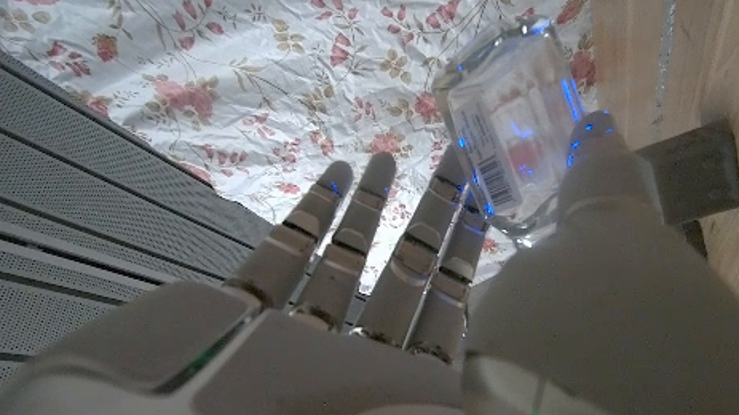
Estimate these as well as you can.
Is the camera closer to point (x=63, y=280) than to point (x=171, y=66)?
No
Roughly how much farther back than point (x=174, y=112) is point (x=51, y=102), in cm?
~69.3 cm
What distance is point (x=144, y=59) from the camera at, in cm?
~66.0 cm
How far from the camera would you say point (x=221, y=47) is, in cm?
~63.4 cm
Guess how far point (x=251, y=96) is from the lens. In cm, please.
~70.3 cm
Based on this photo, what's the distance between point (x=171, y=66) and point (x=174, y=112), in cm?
~9.7 cm
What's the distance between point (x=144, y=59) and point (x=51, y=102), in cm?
~107.1 cm
